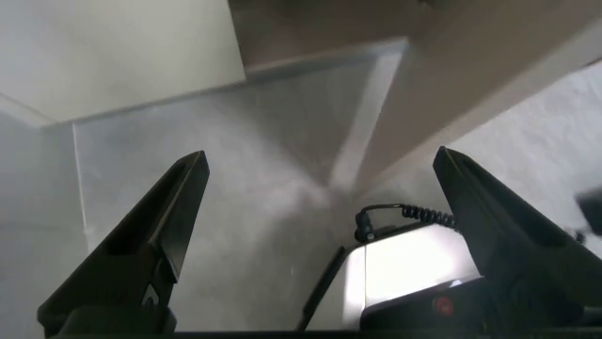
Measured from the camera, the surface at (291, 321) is 0.647 m away.
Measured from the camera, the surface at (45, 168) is 0.587 m away.
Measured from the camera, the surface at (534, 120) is 0.760 m away.
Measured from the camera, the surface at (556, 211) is 0.721 m away.
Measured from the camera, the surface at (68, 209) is 0.621 m away.
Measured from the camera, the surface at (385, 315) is 0.439 m away.
